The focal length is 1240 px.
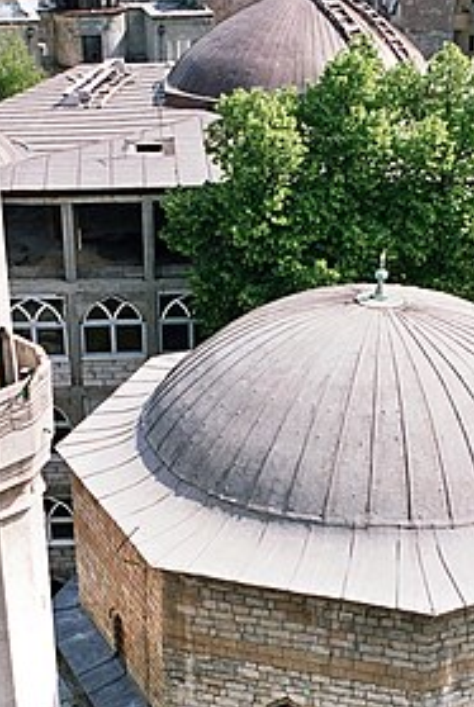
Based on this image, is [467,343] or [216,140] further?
[216,140]

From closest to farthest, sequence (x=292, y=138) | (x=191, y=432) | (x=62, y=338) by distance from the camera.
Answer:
(x=191, y=432) → (x=292, y=138) → (x=62, y=338)

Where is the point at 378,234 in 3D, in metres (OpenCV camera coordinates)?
(2.44, -2.04, 21.46)

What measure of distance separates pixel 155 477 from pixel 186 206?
26.8 feet

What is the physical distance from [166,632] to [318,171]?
10102mm

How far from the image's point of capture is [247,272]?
73.1 ft

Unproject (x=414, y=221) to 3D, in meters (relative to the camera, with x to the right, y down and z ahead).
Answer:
(3.08, -2.27, 21.64)

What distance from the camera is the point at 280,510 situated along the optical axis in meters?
14.4

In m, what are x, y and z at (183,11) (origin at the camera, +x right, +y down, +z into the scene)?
(-2.06, -13.33, 49.67)

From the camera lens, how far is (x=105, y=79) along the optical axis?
34708 millimetres

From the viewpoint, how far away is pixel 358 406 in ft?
48.3

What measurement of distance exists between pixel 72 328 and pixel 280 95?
663cm

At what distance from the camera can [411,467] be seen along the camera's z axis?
14.3m

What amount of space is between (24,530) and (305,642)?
3.40 meters

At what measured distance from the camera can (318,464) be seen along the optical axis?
1447 centimetres

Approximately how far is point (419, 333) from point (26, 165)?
1257 cm

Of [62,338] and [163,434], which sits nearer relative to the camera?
[163,434]

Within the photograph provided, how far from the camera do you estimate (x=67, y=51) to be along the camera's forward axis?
161 ft

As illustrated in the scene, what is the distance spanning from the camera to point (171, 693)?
1491cm

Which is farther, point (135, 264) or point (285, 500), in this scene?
point (135, 264)

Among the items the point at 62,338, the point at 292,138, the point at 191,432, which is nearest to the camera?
the point at 191,432

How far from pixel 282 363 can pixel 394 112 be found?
28.3 ft

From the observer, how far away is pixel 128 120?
30.2 m
